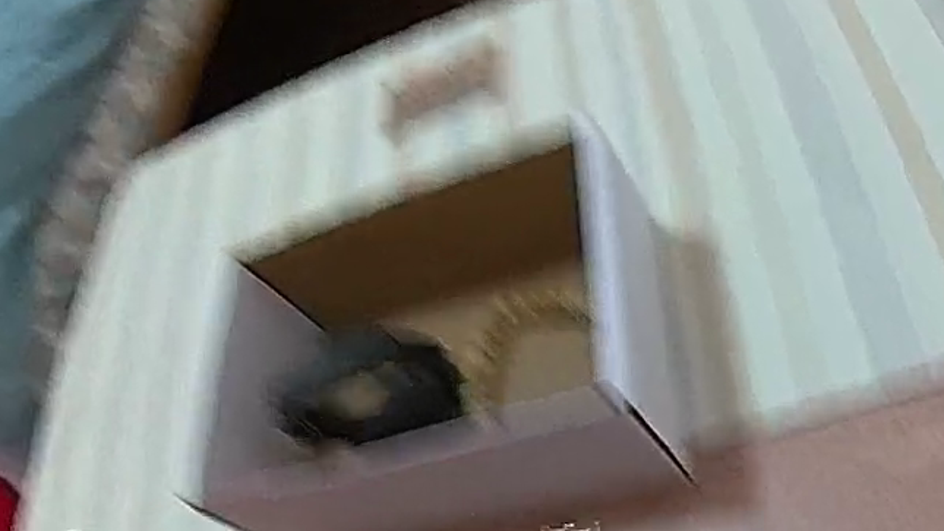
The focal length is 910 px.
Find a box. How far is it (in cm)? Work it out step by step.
Position in the image: (458, 261)
Edge pixels: (371, 210), (477, 527)
Span in the image = sqrt((477 - 371)**2 + (527 - 210)**2) = 334 px
Physical span ~ 13.9 cm
Distance = focal length * physical span / span in the image = 910 * 13.9 / 334 = 37.9 cm
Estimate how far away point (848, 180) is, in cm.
35.5
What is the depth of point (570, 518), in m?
0.335
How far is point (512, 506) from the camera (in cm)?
33.7
